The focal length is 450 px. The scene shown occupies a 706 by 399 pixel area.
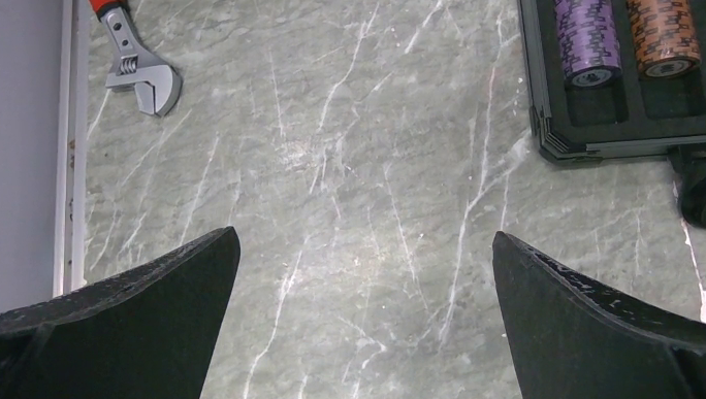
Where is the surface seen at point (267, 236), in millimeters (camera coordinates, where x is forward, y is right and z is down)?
(385, -71, 31)

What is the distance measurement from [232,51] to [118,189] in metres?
0.165

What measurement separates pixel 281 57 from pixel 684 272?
37.9 centimetres

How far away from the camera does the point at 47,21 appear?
0.485 meters

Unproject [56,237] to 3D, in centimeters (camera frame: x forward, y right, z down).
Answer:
(44.2, -28.2, 3.6)

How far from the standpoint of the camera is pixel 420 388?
1.120 ft

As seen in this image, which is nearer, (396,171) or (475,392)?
(475,392)

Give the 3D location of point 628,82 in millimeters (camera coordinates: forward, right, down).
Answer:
(300, 195, -83)

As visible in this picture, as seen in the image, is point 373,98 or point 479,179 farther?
point 373,98

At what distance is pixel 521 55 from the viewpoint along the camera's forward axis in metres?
0.371

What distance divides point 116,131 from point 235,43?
140mm

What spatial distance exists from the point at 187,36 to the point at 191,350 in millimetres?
391

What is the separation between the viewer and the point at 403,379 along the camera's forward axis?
345mm

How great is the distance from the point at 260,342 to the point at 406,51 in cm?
27.8

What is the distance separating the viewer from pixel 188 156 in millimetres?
412

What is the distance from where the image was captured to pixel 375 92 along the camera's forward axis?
0.390 metres

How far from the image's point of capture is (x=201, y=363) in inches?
4.92

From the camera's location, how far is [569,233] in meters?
0.339

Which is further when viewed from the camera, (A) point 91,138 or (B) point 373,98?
(A) point 91,138

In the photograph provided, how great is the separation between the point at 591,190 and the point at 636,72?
0.093 meters

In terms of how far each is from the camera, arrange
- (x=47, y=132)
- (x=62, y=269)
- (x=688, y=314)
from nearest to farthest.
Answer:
(x=688, y=314), (x=62, y=269), (x=47, y=132)

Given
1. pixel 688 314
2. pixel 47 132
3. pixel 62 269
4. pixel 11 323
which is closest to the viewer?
pixel 11 323

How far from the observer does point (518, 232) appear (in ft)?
1.138
